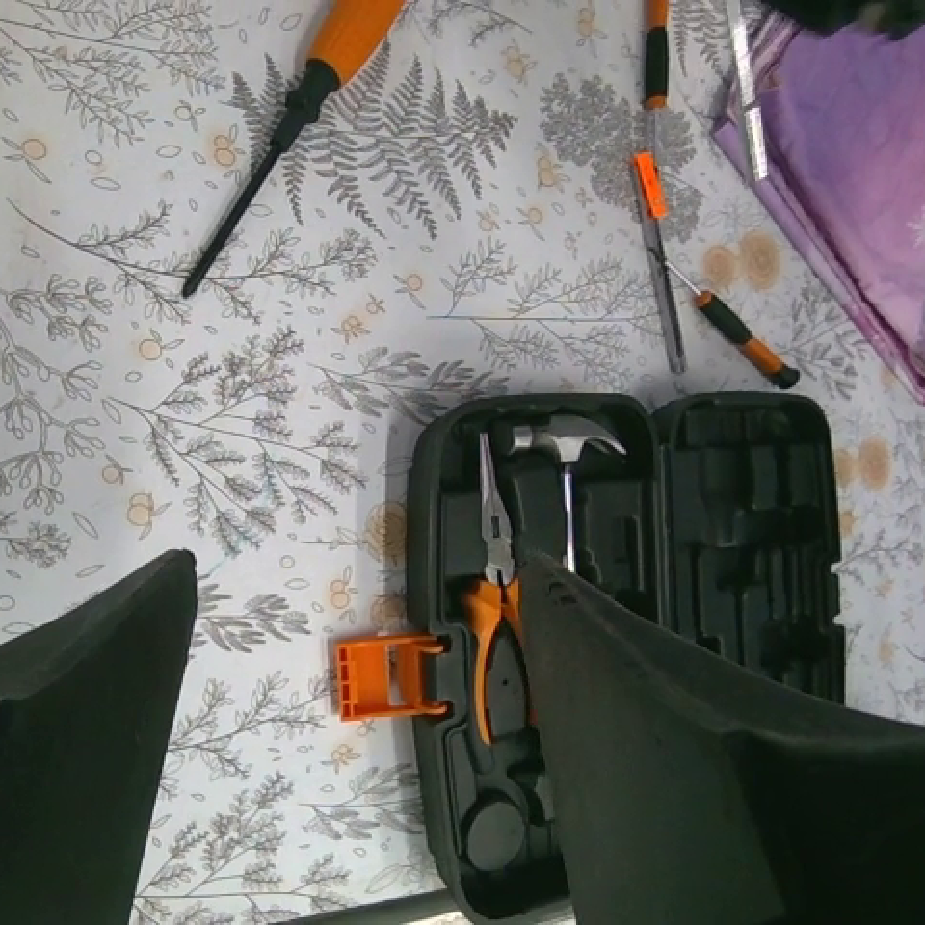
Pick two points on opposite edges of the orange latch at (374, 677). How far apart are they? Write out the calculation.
Real size ≈ 3.9 cm
Opposite edges: (337, 680), (422, 674)
Size in the image = √((422 - 337)² + (680 - 674)²) = 85 px
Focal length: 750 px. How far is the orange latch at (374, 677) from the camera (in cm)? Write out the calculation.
Depth = focal length × real size / size in the image = 750 × 3.9 / 85 = 34.4 cm
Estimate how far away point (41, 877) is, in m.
0.080
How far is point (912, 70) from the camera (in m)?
0.515
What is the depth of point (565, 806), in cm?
11.6
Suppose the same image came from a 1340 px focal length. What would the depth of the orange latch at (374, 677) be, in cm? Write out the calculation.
Depth = focal length × real size / size in the image = 1340 × 3.9 / 85 = 61.5 cm
